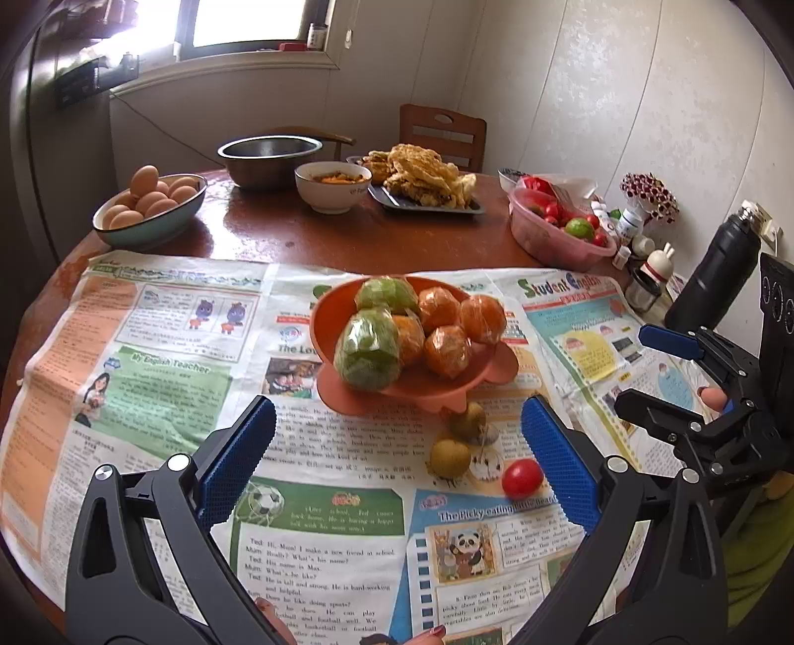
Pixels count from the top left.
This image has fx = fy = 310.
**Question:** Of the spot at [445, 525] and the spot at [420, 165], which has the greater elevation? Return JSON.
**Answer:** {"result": "spot at [420, 165]"}

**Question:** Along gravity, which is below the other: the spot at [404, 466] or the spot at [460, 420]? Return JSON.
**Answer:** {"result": "spot at [404, 466]"}

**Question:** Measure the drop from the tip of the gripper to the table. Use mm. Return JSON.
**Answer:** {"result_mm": 87}

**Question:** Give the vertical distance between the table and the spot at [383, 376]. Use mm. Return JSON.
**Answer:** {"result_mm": 56}

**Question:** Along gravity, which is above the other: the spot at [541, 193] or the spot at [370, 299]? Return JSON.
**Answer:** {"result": "spot at [541, 193]"}

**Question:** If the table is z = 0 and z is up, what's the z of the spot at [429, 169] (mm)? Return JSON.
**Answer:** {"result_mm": 64}

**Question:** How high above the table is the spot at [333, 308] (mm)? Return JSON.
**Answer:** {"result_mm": 23}

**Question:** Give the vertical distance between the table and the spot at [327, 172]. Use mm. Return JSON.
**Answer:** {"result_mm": 42}

